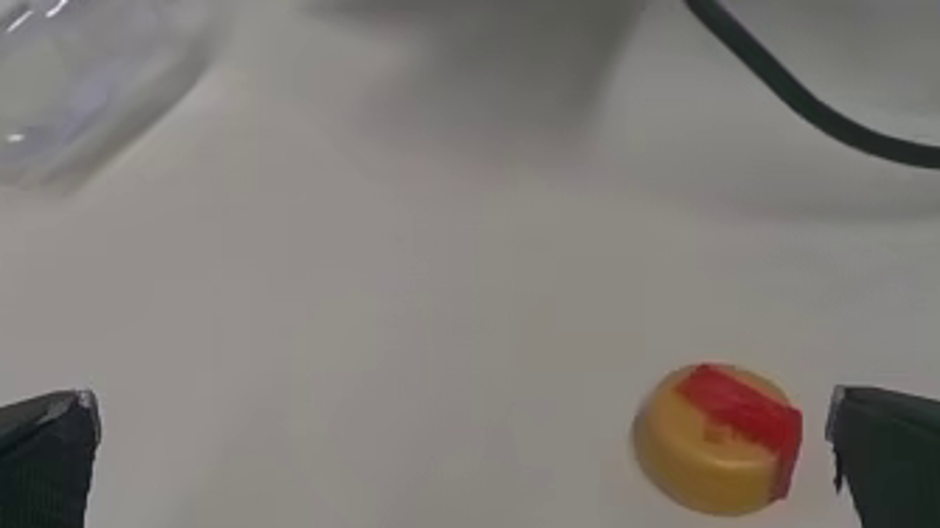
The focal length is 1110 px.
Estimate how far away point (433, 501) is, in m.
0.216
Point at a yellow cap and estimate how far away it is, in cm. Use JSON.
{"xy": [716, 436], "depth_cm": 21.1}
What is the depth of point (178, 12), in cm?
34.0
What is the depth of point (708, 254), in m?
0.265
